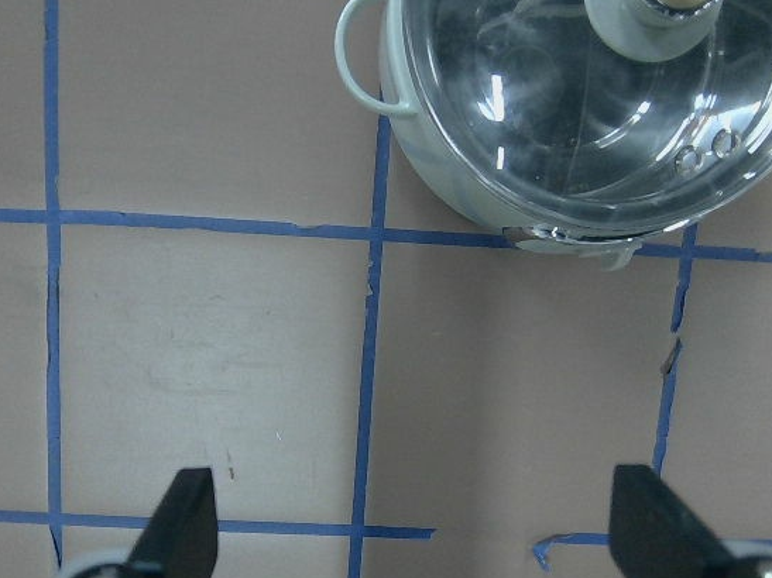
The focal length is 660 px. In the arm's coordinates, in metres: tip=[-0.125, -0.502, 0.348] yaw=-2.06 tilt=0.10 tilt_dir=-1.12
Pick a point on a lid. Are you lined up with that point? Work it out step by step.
Lid: at (596, 140)
Spot straight below the gripper: (363, 318)
Offset right in the image ~ 0.156 m
Offset up in the image ~ 0.124 m
Image right, in the arm's axes = (cos(yaw), sin(yaw)) = (cos(-2.06), sin(-2.06)) = (-0.470, -0.883)
Image up, in the arm's axes = (-sin(yaw), cos(yaw)) = (0.883, -0.470)
Move = offset right * image right + offset up * image up = 0.156 * (-0.470, -0.883) + 0.124 * (0.883, -0.470) = (0.036, -0.196) m
Target = tip + move = (-0.125, -0.502) + (0.036, -0.196) = (-0.089, -0.698) m
Length of the move = sqrt(0.036**2 + (-0.196)**2) = 0.199 m
Lined up (within 0.02 m)? 0.199 >= 0.02, so no
